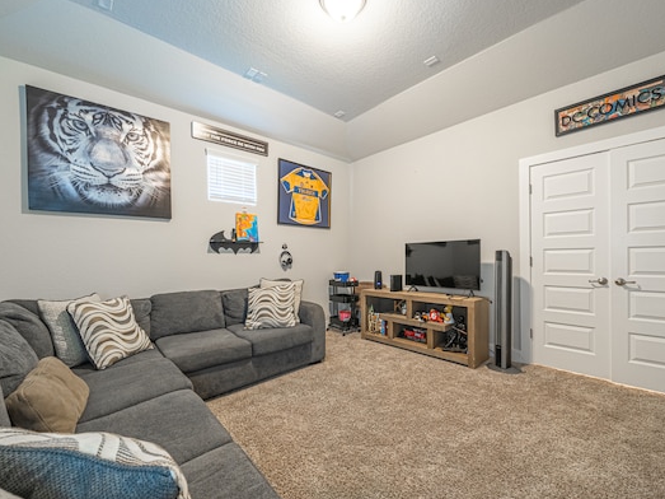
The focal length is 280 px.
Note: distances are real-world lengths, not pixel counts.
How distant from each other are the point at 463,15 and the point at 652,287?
272 centimetres

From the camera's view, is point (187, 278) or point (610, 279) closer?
point (610, 279)

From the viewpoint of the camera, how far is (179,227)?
3232 millimetres

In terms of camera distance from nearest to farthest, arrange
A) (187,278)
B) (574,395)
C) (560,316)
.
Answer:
(574,395) → (560,316) → (187,278)

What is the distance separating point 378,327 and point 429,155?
2.46 metres

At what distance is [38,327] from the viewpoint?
6.60ft

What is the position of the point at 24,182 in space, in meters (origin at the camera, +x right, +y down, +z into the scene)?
(-2.49, -0.54, 2.51)

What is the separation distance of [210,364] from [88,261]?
5.11 feet

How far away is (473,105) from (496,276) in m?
1.95

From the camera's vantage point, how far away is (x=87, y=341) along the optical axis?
2.11m

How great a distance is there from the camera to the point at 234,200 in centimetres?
360

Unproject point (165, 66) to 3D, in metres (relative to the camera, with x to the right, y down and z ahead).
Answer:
(-1.53, -1.70, 2.78)

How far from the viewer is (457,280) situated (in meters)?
3.16

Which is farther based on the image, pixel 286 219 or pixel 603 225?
pixel 286 219

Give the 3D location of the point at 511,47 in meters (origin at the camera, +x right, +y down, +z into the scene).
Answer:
(1.62, -1.80, 2.40)

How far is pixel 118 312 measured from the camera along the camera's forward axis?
232cm

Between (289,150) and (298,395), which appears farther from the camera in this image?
(289,150)

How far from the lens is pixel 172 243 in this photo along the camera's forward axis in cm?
319

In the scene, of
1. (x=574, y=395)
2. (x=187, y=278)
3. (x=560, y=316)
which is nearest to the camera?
(x=574, y=395)

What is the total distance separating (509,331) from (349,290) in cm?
238

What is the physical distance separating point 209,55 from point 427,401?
3605 millimetres

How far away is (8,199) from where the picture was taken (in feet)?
8.07

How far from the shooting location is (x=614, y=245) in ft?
7.53
